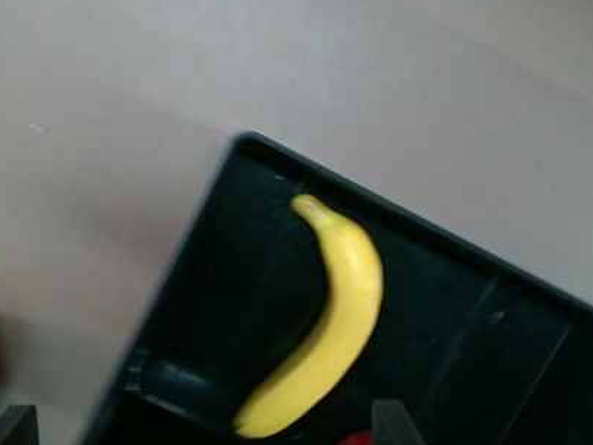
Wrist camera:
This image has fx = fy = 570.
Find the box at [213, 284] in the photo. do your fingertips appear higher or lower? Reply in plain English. In the photo, the fingertips appear lower than the box at [213, 284].
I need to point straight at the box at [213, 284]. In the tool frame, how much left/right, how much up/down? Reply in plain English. Go 1.5 cm left and 2.8 cm down.
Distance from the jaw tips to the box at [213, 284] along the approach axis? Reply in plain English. 27.9 cm along the approach axis.
